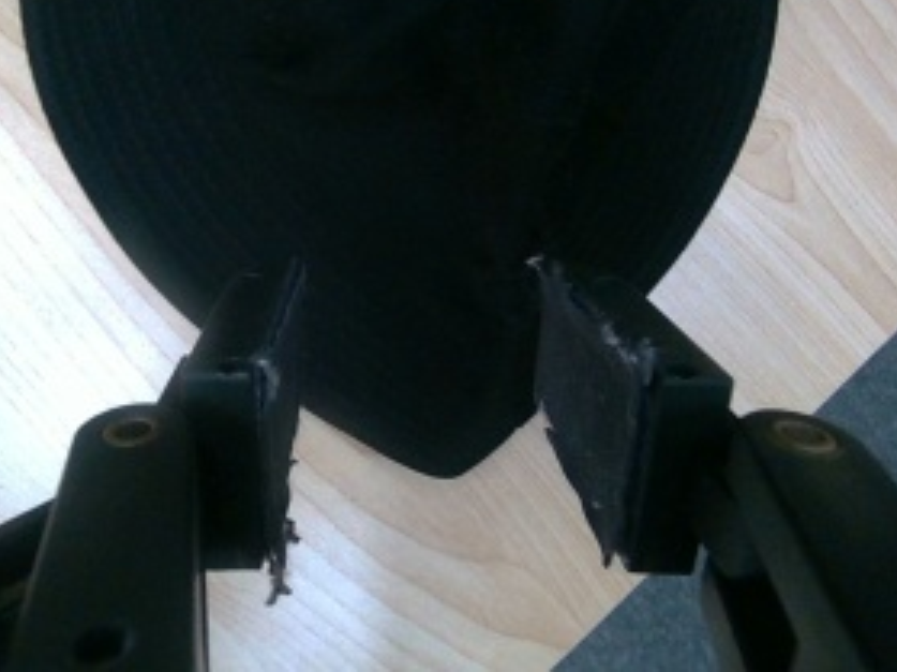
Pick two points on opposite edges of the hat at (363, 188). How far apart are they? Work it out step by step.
True size ~ 21.0 cm
Edges: (85, 188), (718, 188)
Size in pixels = 718 - 85 = 633 px
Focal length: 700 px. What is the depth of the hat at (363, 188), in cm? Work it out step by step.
Distance = focal length * true size / size in pixels = 700 * 21.0 / 633 = 23.2 cm
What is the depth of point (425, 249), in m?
0.219
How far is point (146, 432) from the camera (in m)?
0.071
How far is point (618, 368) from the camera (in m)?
0.077
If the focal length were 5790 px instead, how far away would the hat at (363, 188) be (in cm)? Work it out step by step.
Distance = focal length * true size / size in pixels = 5790 * 21.0 / 633 = 192.1 cm
